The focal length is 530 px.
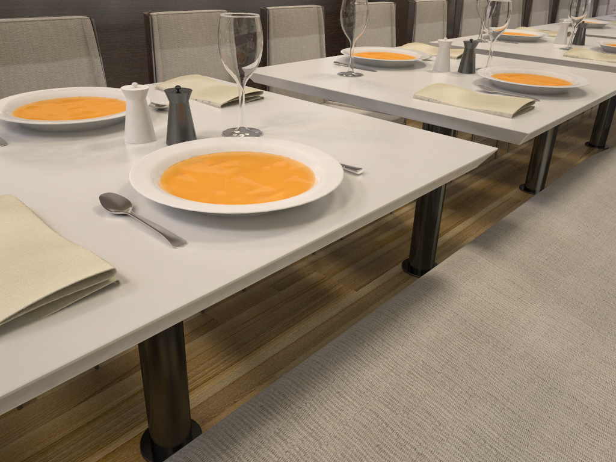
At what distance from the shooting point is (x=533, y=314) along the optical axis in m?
1.03

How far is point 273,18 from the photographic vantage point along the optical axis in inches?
89.2

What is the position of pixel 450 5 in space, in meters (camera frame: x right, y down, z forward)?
(1.13, -1.60, 4.20)

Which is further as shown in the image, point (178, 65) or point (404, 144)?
point (178, 65)

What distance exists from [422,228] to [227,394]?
939mm

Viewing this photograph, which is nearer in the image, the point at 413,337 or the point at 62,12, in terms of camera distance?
the point at 413,337

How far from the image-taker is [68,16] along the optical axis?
1.67 meters

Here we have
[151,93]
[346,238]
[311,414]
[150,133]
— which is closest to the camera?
[311,414]

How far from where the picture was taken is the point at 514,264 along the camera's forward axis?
1.15 m

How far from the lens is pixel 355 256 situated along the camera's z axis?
2.17m

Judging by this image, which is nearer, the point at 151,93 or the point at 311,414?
the point at 311,414

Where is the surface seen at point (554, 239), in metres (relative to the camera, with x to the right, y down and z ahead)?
(0.59, 0.07, 1.28)

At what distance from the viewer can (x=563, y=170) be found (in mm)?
3194

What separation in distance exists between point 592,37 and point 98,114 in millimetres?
2783

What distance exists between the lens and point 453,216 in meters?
2.55

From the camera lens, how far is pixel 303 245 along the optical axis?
67 centimetres

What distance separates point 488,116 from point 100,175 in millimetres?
891

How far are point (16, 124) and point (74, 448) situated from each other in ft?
2.54

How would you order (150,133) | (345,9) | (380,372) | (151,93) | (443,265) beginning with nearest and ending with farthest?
(380,372) < (150,133) < (443,265) < (151,93) < (345,9)

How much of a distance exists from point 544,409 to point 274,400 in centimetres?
43

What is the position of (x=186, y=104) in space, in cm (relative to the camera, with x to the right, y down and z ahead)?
(-22, -19, 98)

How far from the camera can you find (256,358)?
1.60 metres

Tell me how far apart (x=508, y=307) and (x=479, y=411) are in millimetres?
279
